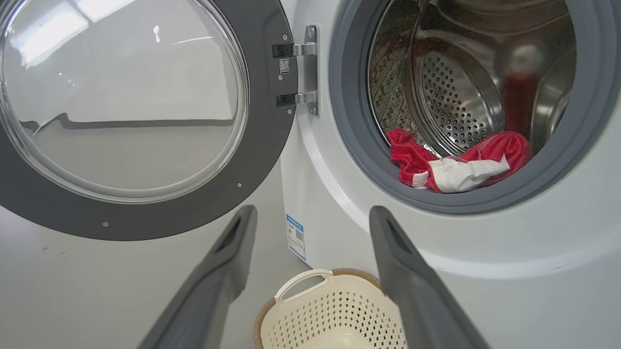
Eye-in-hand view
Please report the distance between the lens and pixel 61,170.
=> 33.4 cm
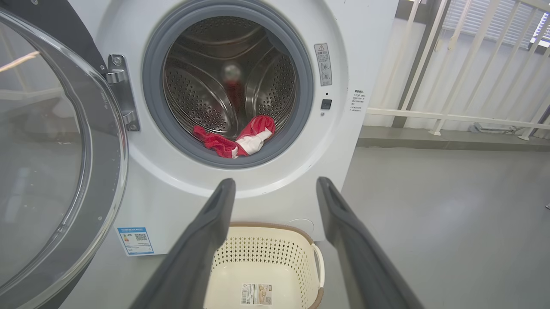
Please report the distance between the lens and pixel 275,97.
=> 74.5 cm
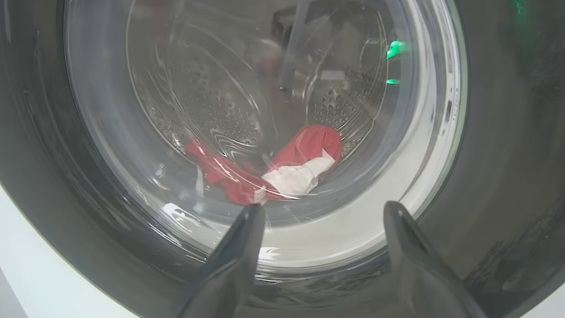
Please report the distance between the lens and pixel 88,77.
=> 29.2 cm
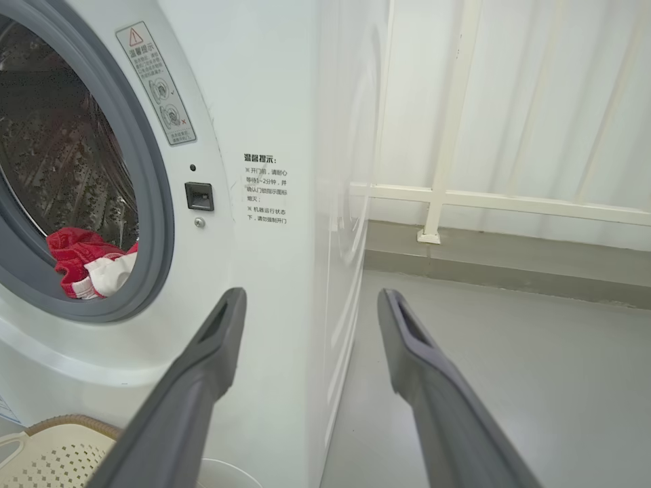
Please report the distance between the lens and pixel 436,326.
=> 84.4 cm
